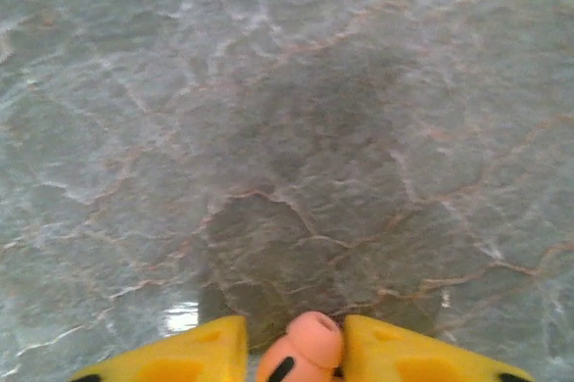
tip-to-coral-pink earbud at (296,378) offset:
0.0 cm left; 0.1 cm down; 1.2 cm back
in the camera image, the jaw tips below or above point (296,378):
above
